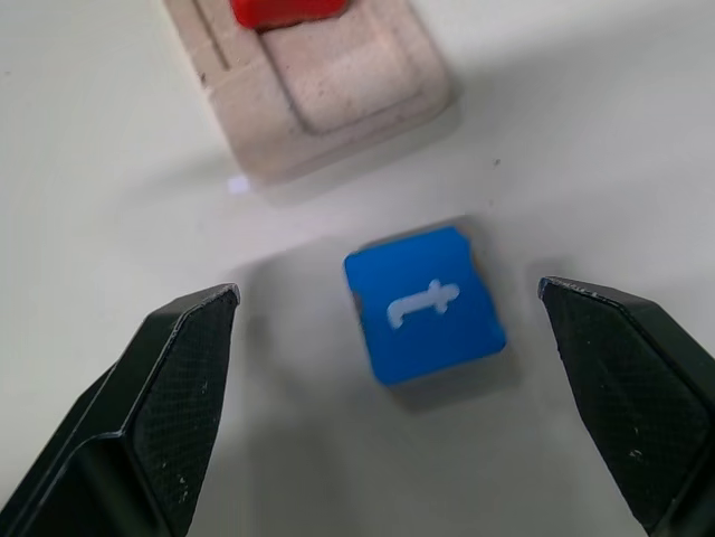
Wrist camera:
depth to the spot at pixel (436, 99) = 123mm.
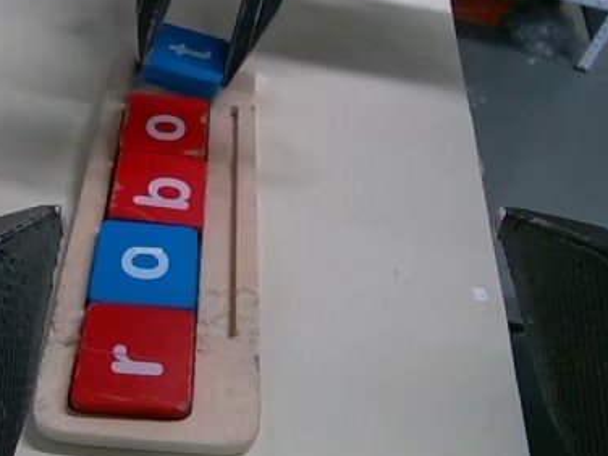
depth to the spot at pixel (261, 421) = 182mm.
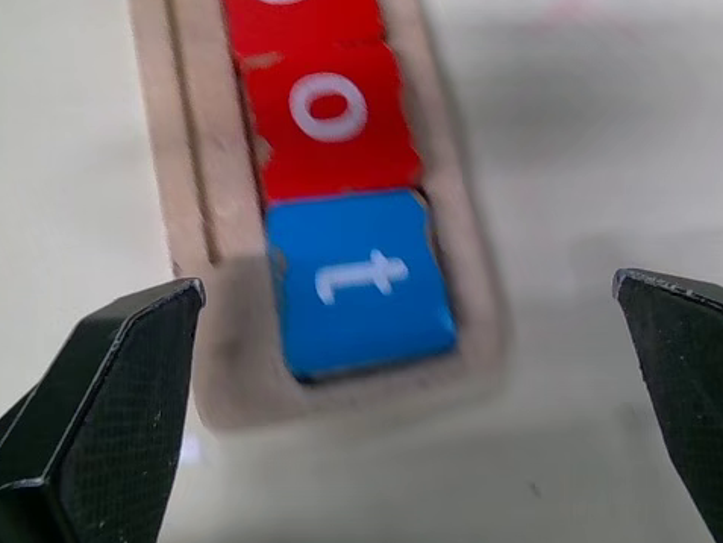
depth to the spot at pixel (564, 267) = 131mm.
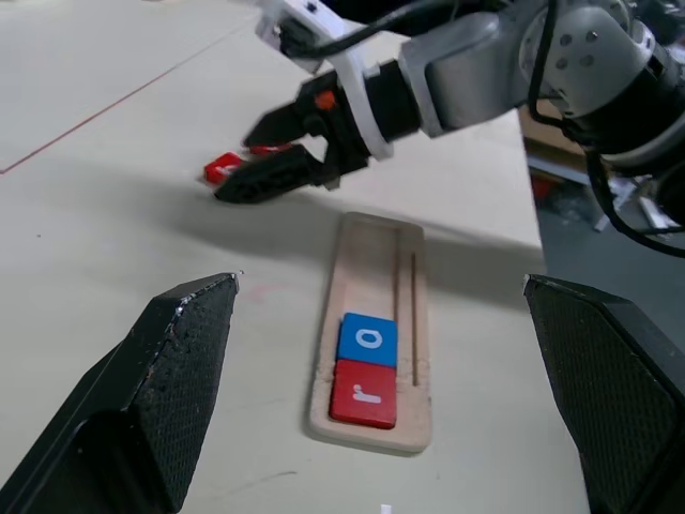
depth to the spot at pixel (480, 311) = 272mm.
